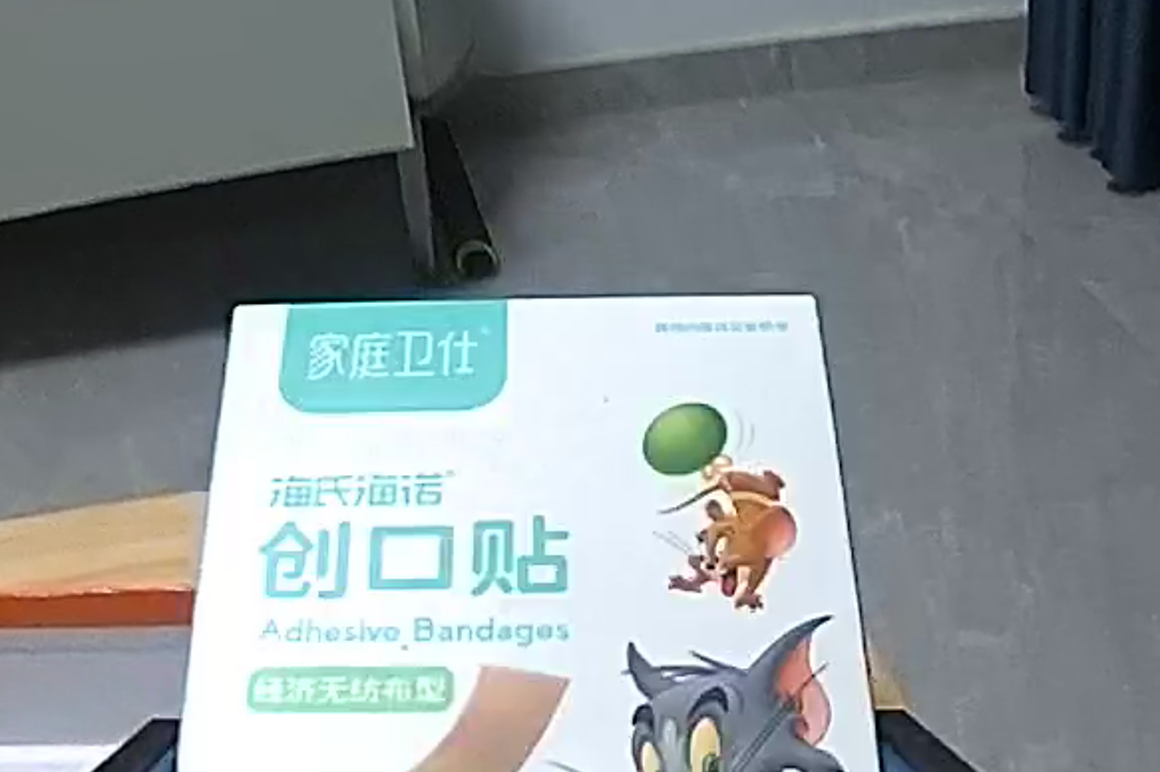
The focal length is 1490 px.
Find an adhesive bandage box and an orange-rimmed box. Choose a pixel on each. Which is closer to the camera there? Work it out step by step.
Adhesive bandage box: pixel (520, 705), depth ~ 12.9 cm
Orange-rimmed box: pixel (40, 635), depth ~ 34.9 cm
Comparison: 12.9 < 34.9
Answer: adhesive bandage box
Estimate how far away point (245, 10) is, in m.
1.18
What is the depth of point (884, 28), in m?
1.74
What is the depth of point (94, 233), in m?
1.62
